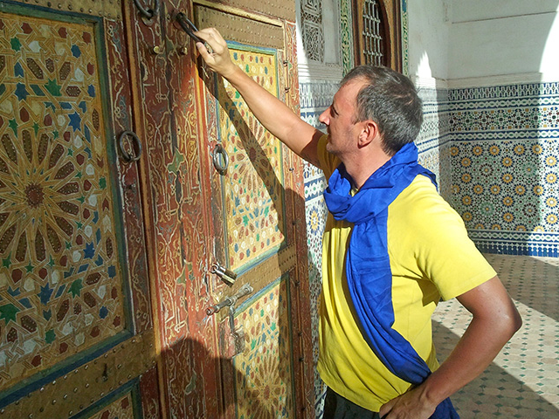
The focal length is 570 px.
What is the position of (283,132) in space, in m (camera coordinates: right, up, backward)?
(0.01, 0.22, -1.67)

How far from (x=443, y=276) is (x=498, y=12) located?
14.2ft

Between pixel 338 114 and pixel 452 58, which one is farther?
pixel 452 58

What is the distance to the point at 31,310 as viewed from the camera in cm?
96

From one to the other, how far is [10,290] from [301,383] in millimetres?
1302

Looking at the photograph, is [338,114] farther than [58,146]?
Yes

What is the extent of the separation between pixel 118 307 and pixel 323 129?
1491mm

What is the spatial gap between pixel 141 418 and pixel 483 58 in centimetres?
457

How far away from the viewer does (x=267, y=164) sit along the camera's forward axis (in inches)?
69.5

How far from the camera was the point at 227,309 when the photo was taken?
1527 millimetres

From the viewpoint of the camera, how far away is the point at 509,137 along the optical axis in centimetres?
489

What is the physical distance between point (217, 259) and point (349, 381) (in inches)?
17.4

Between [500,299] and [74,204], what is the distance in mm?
832

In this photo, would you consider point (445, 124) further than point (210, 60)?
Yes

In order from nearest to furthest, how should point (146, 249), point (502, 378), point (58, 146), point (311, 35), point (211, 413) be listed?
point (58, 146) → point (146, 249) → point (211, 413) → point (311, 35) → point (502, 378)

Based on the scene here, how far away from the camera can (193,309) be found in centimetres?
137

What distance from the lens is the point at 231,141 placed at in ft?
5.07

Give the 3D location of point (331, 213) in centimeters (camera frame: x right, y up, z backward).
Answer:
(12, -1, -138)

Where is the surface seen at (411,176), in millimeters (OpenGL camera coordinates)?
(291, 72, -1260)

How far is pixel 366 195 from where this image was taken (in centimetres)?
125

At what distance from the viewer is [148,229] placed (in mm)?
1199

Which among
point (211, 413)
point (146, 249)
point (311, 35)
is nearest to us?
point (146, 249)

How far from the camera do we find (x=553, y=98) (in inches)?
185
